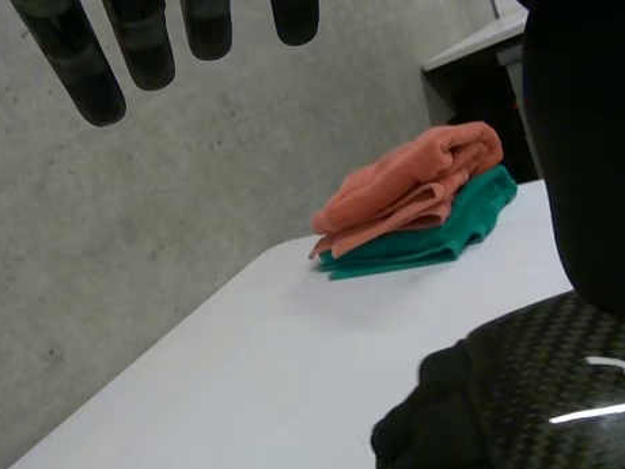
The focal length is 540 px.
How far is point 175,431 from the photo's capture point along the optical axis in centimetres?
49.1

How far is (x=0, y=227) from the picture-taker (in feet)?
2.052

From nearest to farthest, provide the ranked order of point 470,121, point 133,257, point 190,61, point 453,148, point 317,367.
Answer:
point 317,367, point 453,148, point 133,257, point 190,61, point 470,121

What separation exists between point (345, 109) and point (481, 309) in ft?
2.993

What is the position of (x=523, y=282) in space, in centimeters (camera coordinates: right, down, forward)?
(19.1, 4.3, 48.2)

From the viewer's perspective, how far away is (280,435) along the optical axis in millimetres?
417

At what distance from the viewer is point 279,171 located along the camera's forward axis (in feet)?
3.462

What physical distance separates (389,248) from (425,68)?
1.247m

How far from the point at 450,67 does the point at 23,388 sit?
1.580 metres

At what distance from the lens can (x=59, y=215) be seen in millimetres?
685

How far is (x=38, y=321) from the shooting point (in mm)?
641

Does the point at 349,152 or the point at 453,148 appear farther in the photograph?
the point at 349,152

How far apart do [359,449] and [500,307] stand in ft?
0.596

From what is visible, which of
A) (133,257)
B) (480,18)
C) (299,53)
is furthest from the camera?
(480,18)

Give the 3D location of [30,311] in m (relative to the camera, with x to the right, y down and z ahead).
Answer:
(-0.339, 0.093, 0.636)

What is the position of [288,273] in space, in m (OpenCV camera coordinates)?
(-0.035, 0.058, 0.785)

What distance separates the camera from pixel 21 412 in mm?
606

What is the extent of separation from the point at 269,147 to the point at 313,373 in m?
0.639

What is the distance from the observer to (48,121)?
697 mm

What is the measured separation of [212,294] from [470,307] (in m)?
0.492

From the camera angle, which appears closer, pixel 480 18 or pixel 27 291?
pixel 27 291

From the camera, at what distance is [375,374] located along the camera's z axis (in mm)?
441

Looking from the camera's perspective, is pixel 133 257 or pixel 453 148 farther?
pixel 133 257
